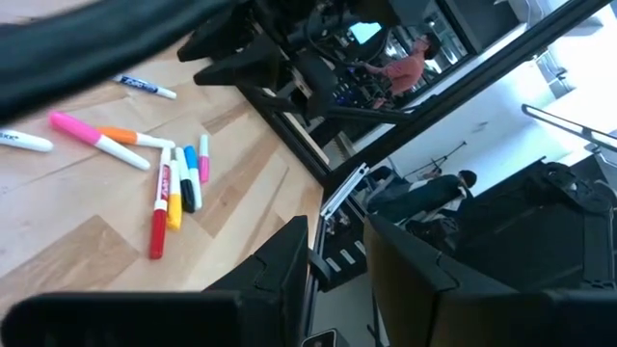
How far away along the pointing direction is the markers at <174, 188> from the gripper fingertips?

The markers at <174, 188>: 193 mm.

what sideways move puts the gripper in line with the markers at <174, 188>?

About 148 mm left.

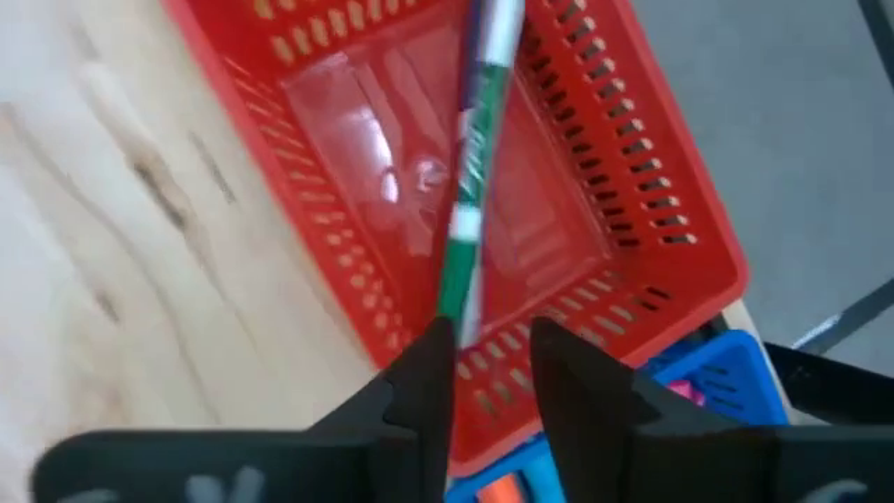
How far away along the pointing direction is the red bin at <560, 210> from the gripper fingertips?

The red bin at <560, 210>: 88 mm.

what sideways move puts the gripper in line with the red bin at <560, 210>?

About 36 mm right.

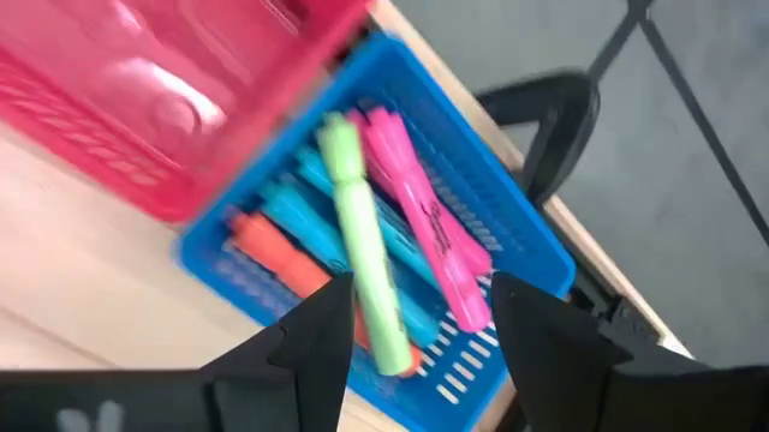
How far away along the pointing direction is the pink marker at <419, 228> from the gripper fingertips?

The pink marker at <419, 228>: 77 mm.

what sideways move puts the gripper in line with the green marker at <359, 251>?

About 22 mm left.

